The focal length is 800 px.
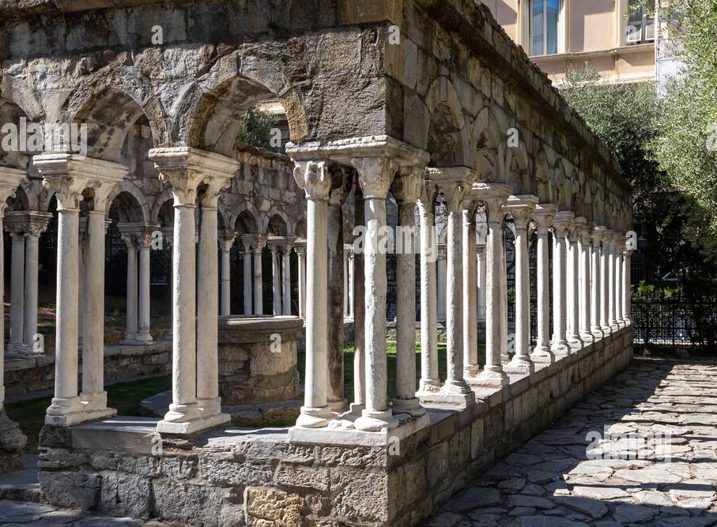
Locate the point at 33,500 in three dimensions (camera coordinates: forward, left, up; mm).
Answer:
(5774, 2308, -1689)

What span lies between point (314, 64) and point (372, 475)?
101 inches

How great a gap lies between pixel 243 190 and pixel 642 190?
939cm

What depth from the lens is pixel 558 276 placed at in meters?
10.4

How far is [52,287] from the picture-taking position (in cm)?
2137

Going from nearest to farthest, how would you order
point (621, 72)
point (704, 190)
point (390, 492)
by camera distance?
point (390, 492), point (704, 190), point (621, 72)

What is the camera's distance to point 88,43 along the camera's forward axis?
5768mm

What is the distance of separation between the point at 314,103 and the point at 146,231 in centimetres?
881

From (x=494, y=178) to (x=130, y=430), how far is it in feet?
13.1

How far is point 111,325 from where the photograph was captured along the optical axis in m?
16.9

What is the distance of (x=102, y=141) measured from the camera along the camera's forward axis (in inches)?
239

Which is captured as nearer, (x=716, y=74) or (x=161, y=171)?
(x=161, y=171)

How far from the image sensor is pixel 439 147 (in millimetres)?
6565

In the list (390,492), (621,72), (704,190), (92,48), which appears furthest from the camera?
(621,72)

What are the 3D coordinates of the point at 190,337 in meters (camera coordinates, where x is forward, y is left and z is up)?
(5.64, 1.17, -0.52)

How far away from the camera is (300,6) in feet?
16.9

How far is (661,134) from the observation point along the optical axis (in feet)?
52.8

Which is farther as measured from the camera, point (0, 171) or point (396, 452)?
point (0, 171)

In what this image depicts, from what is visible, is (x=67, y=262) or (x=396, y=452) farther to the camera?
(x=67, y=262)

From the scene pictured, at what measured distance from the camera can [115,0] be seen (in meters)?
5.54

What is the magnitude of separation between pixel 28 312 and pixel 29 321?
0.12 metres

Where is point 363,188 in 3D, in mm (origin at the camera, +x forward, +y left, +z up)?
(5021, -32, 469)

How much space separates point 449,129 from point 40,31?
3108 millimetres
